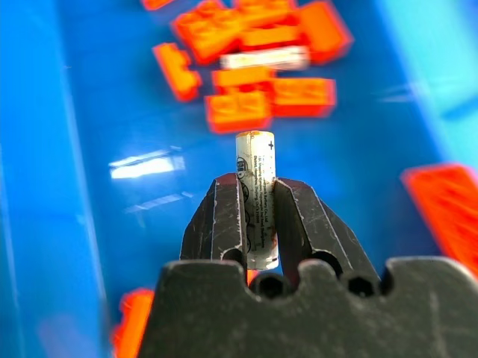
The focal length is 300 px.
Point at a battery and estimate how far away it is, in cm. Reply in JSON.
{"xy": [255, 195], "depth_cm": 10.8}
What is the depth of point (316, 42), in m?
0.166
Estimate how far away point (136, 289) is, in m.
0.148
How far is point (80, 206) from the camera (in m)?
0.155
